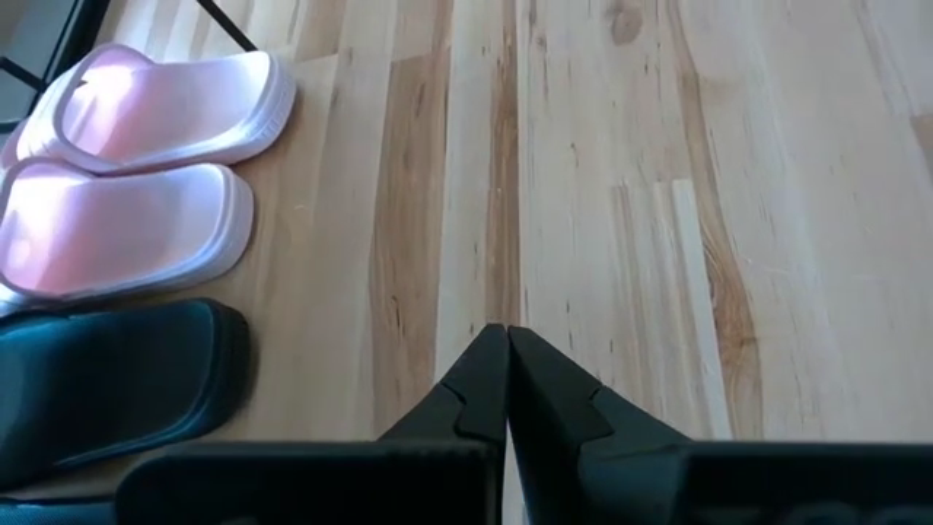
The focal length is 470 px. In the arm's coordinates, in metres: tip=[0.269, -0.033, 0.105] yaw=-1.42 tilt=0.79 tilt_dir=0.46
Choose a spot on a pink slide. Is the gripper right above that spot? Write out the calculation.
Pink slide: at (134, 115)
Going straight down, the gripper lands at: (571, 406)
Error right in the picture ≈ -0.296 m
Error up in the picture ≈ 0.211 m
Picture right, in the arm's axes = (cos(yaw), sin(yaw)) = (cos(-1.42), sin(-1.42)) = (0.150, -0.989)
Picture up, in the arm's axes = (-sin(yaw), cos(yaw)) = (0.989, 0.150)
Move = error right × picture right + error up × picture up = -0.296 × (0.150, -0.989) + 0.211 × (0.989, 0.150) = (0.164, 0.324) m
Goal = tip + move = (0.269, -0.033) + (0.164, 0.324) = (0.433, 0.291) m
Distance to move = √(0.164² + 0.324²) = 0.363 m
Lined up (within 0.02 m)? 0.363 ≥ 0.02, so no
